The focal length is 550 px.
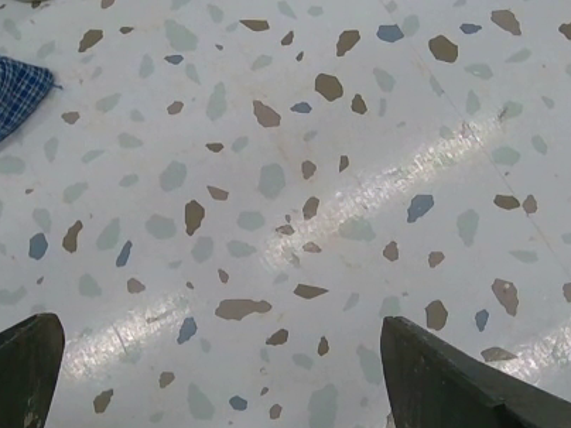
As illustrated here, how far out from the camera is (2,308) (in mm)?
312

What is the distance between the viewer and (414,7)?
0.341 meters

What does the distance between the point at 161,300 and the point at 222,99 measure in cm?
12.5

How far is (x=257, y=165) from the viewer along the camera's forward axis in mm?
324

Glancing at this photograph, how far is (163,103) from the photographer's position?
13.15 inches

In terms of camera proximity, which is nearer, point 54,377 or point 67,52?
point 54,377

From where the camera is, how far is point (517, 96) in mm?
327

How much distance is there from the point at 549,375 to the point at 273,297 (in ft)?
0.499

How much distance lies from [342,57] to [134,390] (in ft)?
0.751

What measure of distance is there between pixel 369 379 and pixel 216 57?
209 mm

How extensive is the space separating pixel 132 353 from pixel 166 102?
5.93 inches

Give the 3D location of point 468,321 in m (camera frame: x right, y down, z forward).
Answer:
(0.099, 0.058, 0.303)

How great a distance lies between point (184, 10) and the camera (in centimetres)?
34.6

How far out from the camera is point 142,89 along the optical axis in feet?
1.104

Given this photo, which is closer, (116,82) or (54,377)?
(54,377)

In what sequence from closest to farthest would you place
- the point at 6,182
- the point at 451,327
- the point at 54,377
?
the point at 54,377, the point at 451,327, the point at 6,182

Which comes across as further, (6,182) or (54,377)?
(6,182)

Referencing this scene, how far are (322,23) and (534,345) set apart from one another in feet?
0.724

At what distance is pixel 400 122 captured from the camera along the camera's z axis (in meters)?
0.326

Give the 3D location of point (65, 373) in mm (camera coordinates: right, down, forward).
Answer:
(-126, 91, 304)

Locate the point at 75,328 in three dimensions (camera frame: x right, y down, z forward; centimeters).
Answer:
(-12.1, 6.6, 30.9)

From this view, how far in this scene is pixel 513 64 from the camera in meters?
0.331

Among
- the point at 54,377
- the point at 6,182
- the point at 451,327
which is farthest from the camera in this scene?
the point at 6,182
